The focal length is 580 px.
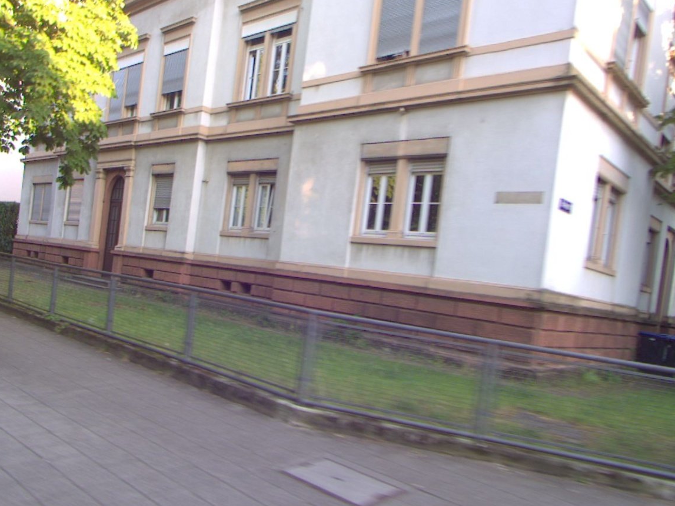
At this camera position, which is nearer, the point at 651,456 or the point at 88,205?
the point at 651,456

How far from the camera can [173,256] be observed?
16641mm

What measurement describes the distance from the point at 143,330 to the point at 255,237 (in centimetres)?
639

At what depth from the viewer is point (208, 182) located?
1671 cm

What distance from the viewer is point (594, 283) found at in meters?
11.9

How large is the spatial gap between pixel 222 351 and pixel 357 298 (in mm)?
4541

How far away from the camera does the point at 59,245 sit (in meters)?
21.7

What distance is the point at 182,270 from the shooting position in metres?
16.5

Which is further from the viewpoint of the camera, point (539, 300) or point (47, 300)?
point (47, 300)

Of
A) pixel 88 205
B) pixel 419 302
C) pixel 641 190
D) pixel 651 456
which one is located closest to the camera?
pixel 651 456

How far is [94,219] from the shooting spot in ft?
66.1

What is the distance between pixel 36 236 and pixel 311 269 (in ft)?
55.0

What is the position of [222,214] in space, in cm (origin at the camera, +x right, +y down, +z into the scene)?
(-326, -105, 1623)

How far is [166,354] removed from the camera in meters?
7.17

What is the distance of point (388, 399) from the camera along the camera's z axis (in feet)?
21.4

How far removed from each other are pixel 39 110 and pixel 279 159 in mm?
6236

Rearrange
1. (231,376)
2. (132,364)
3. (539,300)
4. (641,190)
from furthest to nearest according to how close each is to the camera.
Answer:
(641,190)
(539,300)
(132,364)
(231,376)

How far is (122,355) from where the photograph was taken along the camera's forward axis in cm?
767

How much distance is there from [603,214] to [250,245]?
8238 millimetres

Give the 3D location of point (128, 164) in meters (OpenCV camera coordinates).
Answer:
(-6.93, -2.84, 18.86)

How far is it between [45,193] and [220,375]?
838 inches

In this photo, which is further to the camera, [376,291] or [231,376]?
[376,291]

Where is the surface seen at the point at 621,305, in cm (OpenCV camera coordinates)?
(602, 109, 1298)
